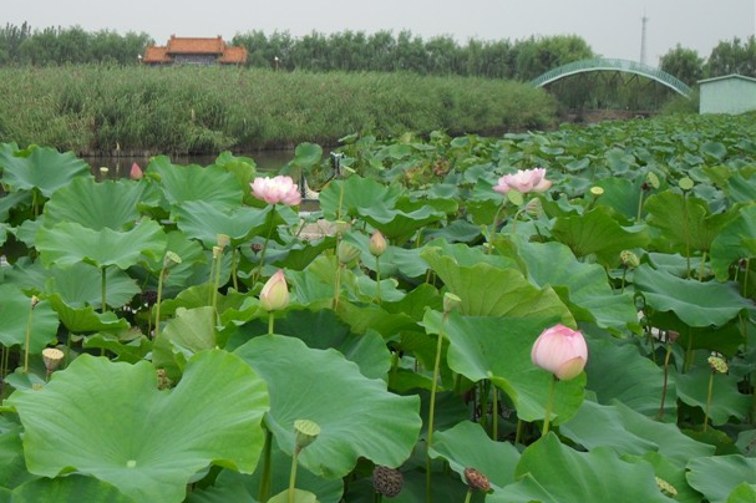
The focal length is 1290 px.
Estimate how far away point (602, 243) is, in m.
2.898
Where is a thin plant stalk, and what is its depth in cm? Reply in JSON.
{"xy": [431, 416], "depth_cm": 269.4}
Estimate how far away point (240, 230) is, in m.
2.898
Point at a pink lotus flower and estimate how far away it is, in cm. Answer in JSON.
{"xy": [561, 351], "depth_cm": 267.8}
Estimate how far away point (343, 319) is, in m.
2.737
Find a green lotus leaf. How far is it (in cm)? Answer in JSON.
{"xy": [143, 423], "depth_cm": 266.5}
